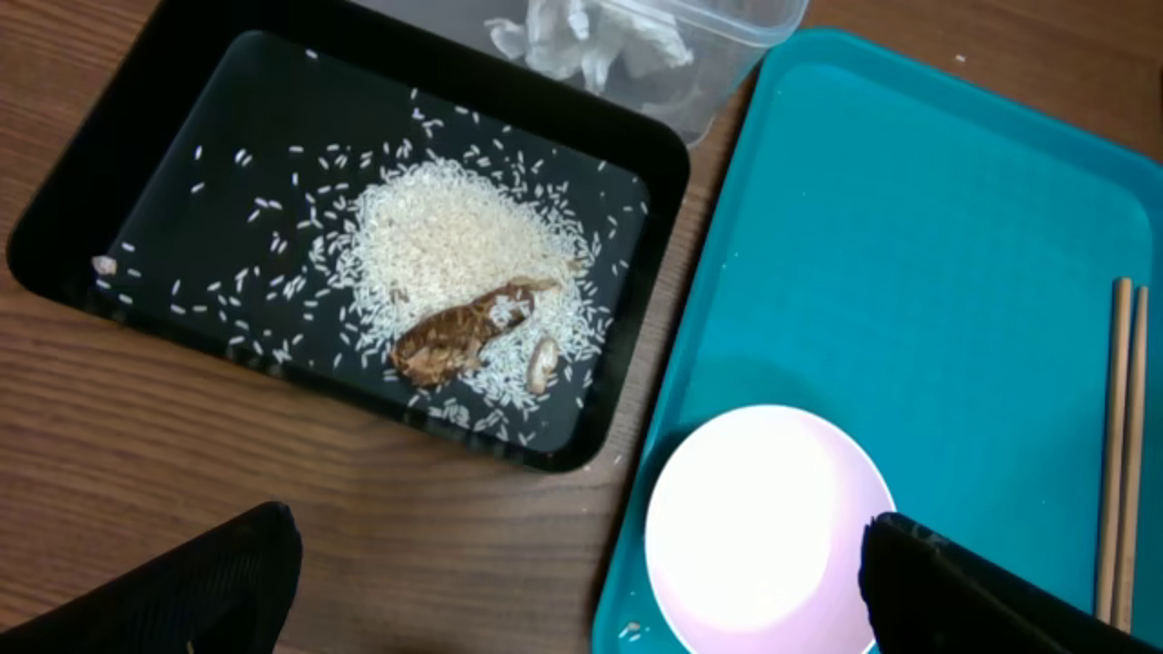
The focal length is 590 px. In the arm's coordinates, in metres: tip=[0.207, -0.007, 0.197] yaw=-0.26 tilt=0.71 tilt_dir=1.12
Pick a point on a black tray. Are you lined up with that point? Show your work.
Black tray: pixel (220, 89)
Where the gripper would land if lowered vertically: (513, 491)
Error right in the picture ≈ -0.163 m
Error up in the picture ≈ 0.205 m
Picture right, in the arm's axes = (cos(yaw), sin(yaw)) = (cos(-0.26), sin(-0.26)) = (0.966, -0.257)
Picture up, in the arm's axes = (-sin(yaw), cos(yaw)) = (0.257, 0.966)
Move = error right · picture right + error up · picture up = -0.163 · (0.966, -0.257) + 0.205 · (0.257, 0.966) = (-0.105, 0.240) m
New position = tip + move = (0.207, -0.007) + (-0.105, 0.240) = (0.102, 0.233) m
Length of the move = √((-0.105)² + 0.240²) = 0.262 m
Lined up (within 0.02 m)? 0.262 ≥ 0.02, so no
